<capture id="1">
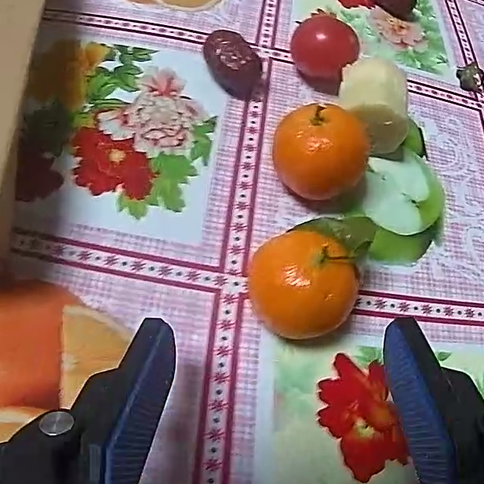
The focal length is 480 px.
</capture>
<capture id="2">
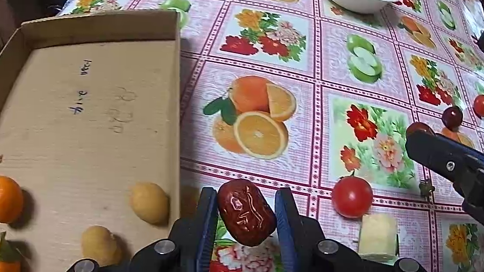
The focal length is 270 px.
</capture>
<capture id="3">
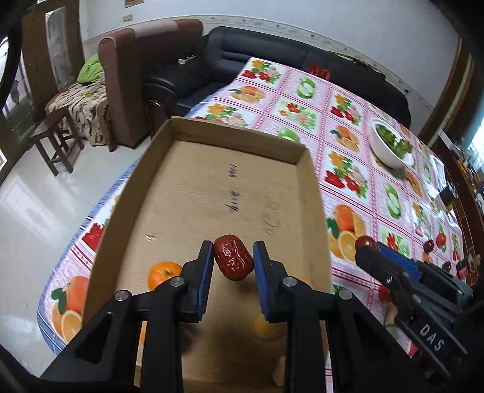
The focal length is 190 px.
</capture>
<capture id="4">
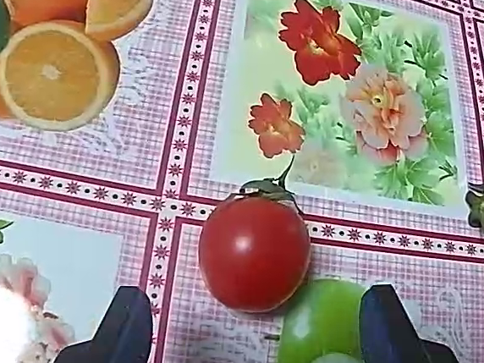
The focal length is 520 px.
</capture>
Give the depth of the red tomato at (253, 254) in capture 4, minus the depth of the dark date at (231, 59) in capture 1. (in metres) -0.056 meters.
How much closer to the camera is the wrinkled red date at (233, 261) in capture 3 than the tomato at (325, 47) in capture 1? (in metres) 0.095 meters.
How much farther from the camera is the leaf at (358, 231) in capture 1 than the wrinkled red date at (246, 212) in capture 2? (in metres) 0.040 meters.
